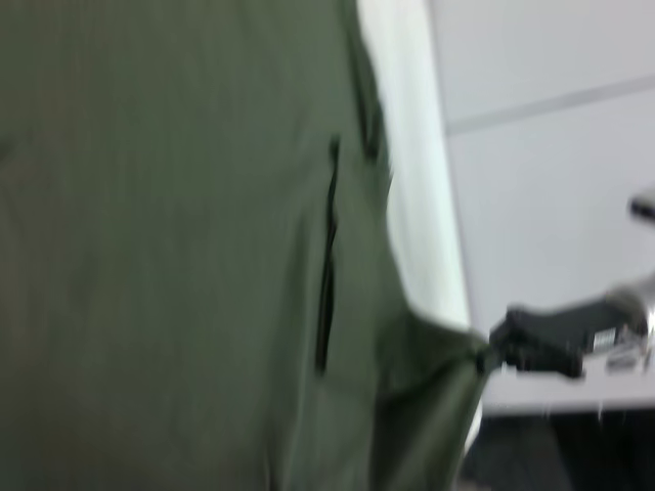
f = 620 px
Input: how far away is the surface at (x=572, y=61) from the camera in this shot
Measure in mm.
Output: 835
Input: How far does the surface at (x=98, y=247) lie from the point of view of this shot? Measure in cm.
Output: 25.2
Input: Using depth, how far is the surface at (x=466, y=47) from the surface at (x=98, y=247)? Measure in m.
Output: 0.760
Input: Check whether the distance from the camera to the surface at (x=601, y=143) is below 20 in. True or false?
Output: false
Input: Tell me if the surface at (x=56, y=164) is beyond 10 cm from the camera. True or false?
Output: true
